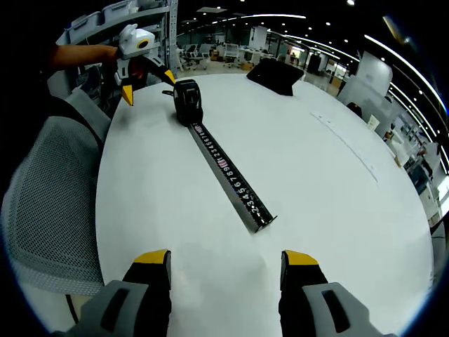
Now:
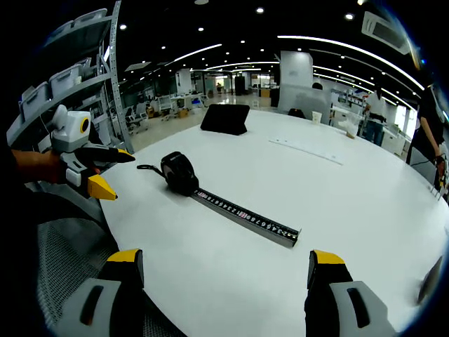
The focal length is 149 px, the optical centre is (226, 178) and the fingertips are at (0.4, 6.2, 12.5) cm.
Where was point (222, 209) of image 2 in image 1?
[205, 148]
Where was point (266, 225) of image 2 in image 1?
[240, 187]
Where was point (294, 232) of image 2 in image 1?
[267, 216]
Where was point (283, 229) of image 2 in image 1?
[257, 203]
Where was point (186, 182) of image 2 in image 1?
[189, 111]
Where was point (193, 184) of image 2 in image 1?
[196, 116]
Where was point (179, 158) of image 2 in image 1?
[190, 85]
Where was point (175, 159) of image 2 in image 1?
[185, 84]
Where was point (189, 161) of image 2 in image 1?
[199, 91]
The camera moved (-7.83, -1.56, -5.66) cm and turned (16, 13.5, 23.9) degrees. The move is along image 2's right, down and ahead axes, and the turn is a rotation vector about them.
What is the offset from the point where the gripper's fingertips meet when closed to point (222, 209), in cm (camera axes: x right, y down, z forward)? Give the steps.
Same point in image 1: (205, 148)
Lens distortion: small
Without the rotation = (205, 148) rotated by (-16, -13.5, -23.9) degrees = (166, 208)
Shift in x = 166 − 222 = -56 px
Pixels from centre = 166 − 226 = -60 px
Depth = (focal length × move right − pixels from centre × move ahead) / shift = (149 × (-7.83) − (-60) × (-5.66)) / (-56) = (-1166.67 − 339.6) / (-56) = -1506.27 / (-56) = 26.9 cm
Right of the camera ≈ -0.8 cm
Down from the camera ≈ 5.8 cm
From the fingertips = (right, down, depth) − fingertips = (-0.8, 5.8, 26.9) − (0.4, 6.2, 12.5) = (-1.2, -0.4, 14.4) cm
Between the fingers? no
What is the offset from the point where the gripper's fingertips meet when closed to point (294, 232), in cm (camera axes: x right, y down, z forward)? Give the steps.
Same point in image 1: (267, 216)
Lens distortion: too large to triangulate
Depth ≈ 21.4 cm
Right of the camera ≈ 11.2 cm
Down from the camera ≈ 8.9 cm
From the fingertips = (right, down, depth) − fingertips = (11.2, 8.9, 21.4) − (0.4, 6.2, 12.5) = (10.8, 2.7, 8.9) cm
Between the fingers? no
